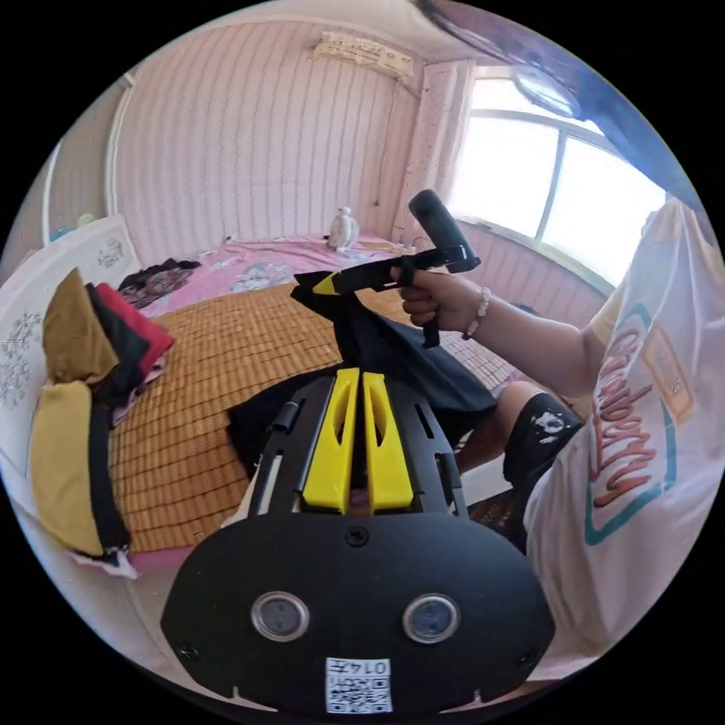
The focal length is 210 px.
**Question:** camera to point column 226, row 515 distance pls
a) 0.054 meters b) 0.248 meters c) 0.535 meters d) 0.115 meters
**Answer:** b

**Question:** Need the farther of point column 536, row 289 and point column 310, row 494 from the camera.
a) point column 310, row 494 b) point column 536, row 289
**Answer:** b

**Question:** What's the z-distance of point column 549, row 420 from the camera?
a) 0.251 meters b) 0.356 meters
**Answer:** b

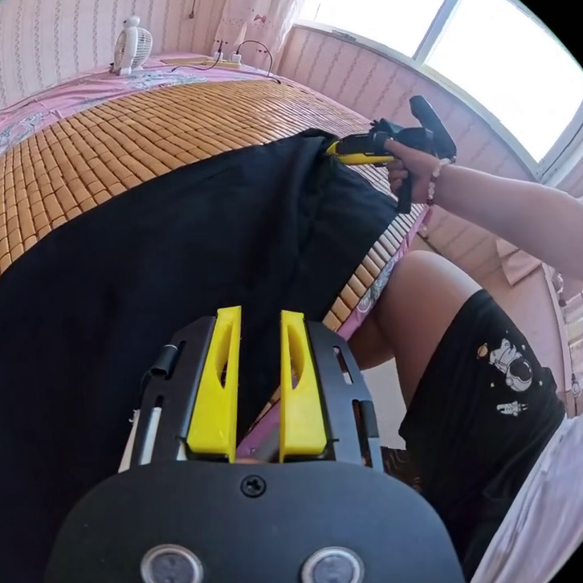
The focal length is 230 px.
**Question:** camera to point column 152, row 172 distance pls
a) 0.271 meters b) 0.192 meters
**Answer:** a

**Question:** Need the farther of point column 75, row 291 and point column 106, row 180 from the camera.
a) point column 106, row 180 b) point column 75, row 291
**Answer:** a

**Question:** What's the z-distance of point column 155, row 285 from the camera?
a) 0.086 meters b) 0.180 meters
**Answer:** b

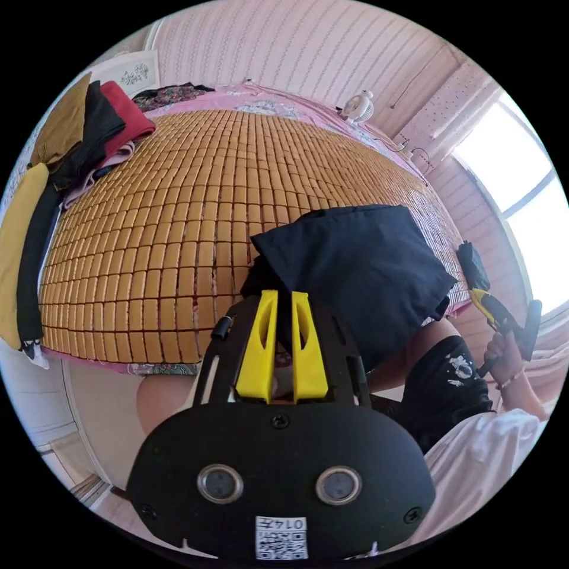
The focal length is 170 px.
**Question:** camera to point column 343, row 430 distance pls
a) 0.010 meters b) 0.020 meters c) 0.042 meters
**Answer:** c

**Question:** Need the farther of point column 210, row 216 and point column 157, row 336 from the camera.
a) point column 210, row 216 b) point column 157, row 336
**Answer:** a

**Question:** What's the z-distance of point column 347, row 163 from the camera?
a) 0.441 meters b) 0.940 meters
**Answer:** a

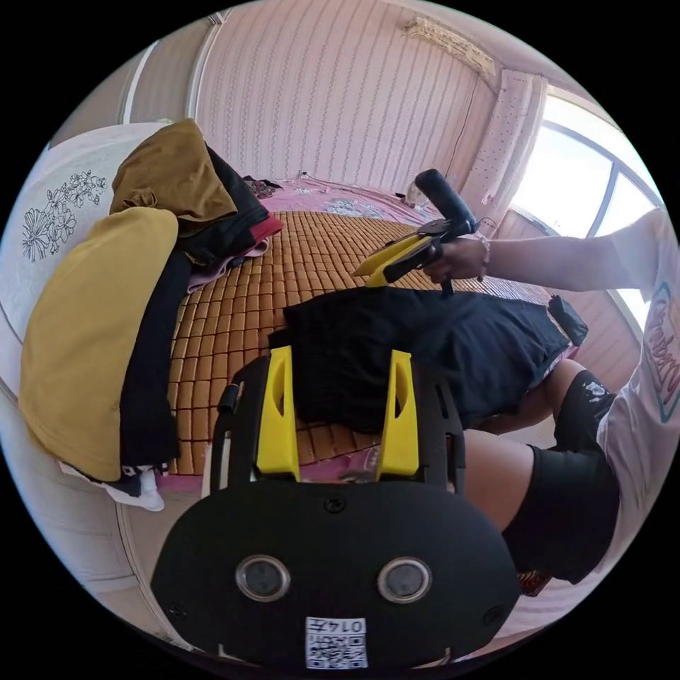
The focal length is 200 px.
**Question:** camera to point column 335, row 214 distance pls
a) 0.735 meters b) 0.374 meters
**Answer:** a

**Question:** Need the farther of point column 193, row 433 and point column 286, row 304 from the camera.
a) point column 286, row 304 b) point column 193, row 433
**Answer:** a

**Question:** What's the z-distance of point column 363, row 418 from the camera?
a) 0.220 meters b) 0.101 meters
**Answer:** a

